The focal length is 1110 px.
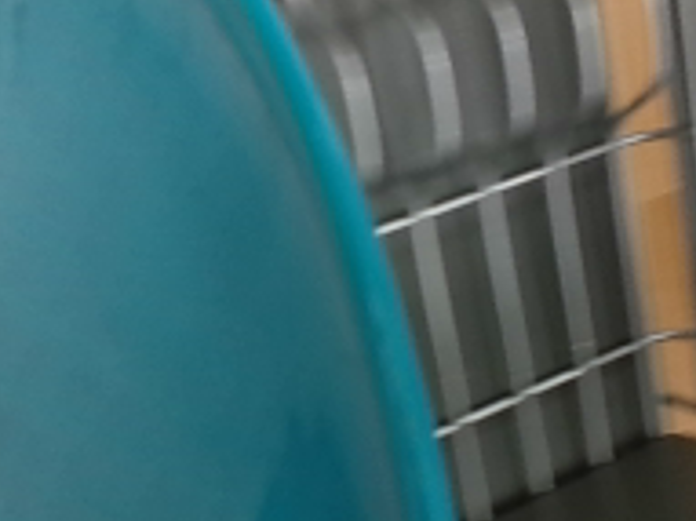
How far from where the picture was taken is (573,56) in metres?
0.400

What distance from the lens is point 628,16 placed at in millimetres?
441

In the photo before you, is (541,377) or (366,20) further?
(541,377)

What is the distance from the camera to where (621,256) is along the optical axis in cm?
46.2

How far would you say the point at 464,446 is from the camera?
0.439m

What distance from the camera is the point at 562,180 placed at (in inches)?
17.45

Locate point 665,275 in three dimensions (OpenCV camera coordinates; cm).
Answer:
(13.5, 0.6, 47.2)

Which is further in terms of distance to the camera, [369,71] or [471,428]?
[471,428]

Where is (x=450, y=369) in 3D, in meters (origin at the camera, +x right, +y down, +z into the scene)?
(0.040, 0.043, 0.434)

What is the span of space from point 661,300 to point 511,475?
9.9cm

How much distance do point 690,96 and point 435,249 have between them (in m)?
0.114

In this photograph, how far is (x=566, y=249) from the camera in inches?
17.72

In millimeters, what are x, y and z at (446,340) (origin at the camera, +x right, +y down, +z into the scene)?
(38, 31, 433)

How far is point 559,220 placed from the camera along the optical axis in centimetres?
44.6

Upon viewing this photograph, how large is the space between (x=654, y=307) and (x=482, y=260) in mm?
88

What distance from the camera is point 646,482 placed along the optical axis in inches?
17.28

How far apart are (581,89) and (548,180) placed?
0.046 metres

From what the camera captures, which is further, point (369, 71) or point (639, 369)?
point (639, 369)

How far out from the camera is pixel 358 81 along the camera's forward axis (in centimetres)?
36.9

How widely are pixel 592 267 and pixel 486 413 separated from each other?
75 mm
